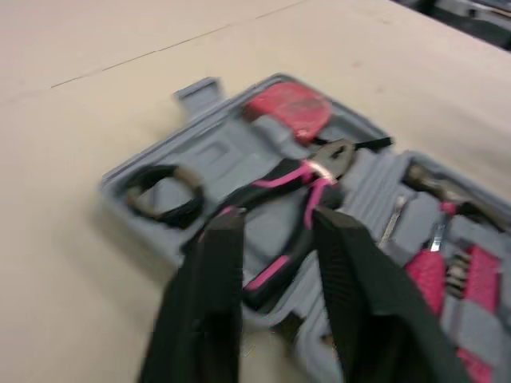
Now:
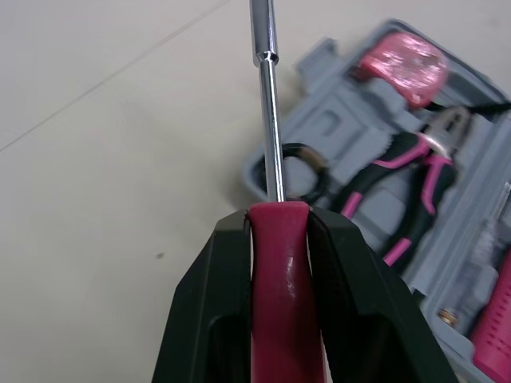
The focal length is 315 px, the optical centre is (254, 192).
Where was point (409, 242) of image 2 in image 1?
[287, 258]
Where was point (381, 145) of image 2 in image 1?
[265, 171]
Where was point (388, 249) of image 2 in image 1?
[266, 268]
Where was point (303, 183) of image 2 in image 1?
[175, 201]
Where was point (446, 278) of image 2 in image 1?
hidden
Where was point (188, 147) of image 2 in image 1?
[51, 171]
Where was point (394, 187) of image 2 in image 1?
[277, 208]
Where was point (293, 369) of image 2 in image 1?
out of view
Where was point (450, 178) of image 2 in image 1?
[335, 199]
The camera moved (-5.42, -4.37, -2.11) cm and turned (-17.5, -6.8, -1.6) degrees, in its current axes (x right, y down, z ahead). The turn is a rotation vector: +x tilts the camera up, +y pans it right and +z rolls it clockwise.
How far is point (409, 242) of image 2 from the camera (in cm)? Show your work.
Match in image 1: (287, 258)
Lens distortion: small
Corrected for the turn = (287, 258) rotated by (17.5, 6.8, 1.6) degrees = (324, 162)
Disparity in x = 324 - 409 = -85 px
Pixels from centre = 324 - 254 = 70 px
Depth = (focal length * move right - pixels from centre * move ahead) / disparity = (315 * (-5.42) - 70 * (-2.11)) / (-85) = (-1707.3 - (-147.7)) / (-85) = -1559.6 / (-85) = 18.3 cm
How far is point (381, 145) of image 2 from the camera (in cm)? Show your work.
Match in image 1: (265, 171)
Lens distortion: small
Corrected for the turn = (265, 171) rotated by (17.5, 6.8, 1.6) degrees = (307, 69)
Disparity in y = 69 - 145 = -76 px
Pixels from centre = 69 - 192 = -123 px
Depth = (focal length * move down - pixels from centre * move ahead) / disparity = (315 * (-4.37) - (-123) * (-2.11)) / (-76) = (-1376.55 - 259.53) / (-76) = -1636.08 / (-76) = 21.5 cm
